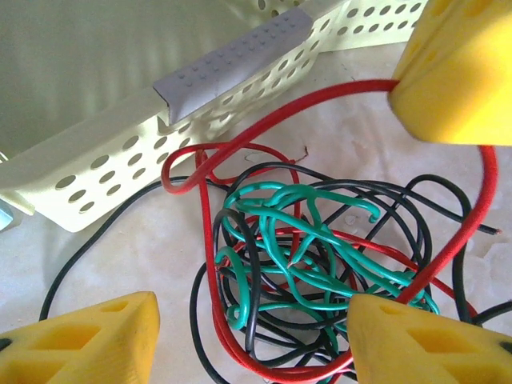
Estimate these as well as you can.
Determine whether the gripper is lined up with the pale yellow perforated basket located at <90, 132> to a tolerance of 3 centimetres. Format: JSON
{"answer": false}
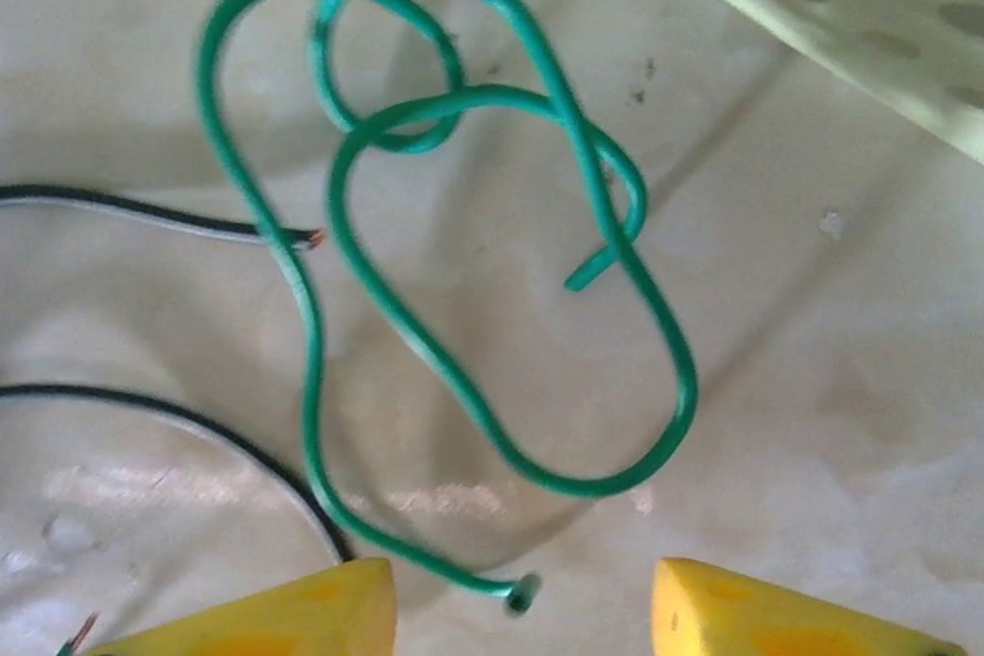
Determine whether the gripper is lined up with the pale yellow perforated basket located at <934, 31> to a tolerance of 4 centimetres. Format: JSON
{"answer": false}
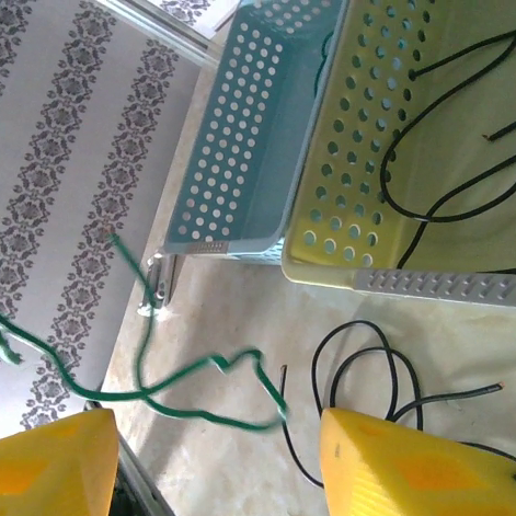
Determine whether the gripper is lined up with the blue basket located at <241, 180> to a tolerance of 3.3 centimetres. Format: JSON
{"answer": false}
